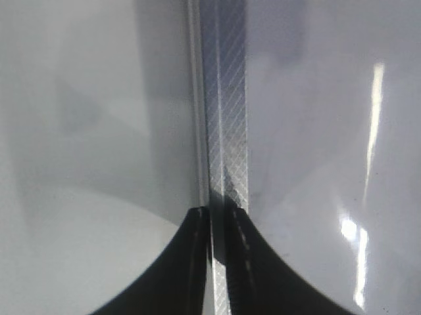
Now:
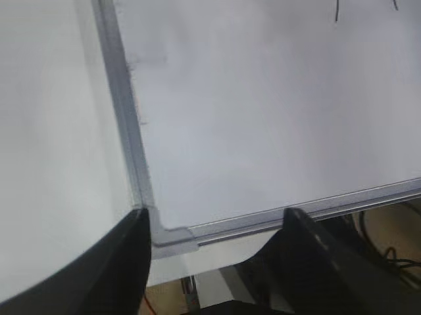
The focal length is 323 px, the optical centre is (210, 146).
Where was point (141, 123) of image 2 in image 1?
out of view
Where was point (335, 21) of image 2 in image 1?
out of view
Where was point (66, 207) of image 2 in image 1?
out of view
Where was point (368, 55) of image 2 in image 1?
out of view
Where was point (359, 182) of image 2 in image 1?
out of view
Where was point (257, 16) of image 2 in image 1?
out of view
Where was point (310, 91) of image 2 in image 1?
out of view
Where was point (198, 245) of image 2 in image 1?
out of view
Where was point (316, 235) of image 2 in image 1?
on the gripper
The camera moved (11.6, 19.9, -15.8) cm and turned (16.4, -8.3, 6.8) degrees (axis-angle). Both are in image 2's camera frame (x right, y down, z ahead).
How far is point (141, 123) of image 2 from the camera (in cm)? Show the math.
In image 1: out of view, so can't triangulate
Depth ~ 27.4 cm
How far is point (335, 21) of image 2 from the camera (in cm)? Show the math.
In image 1: out of view, so can't triangulate
Depth ~ 30.0 cm
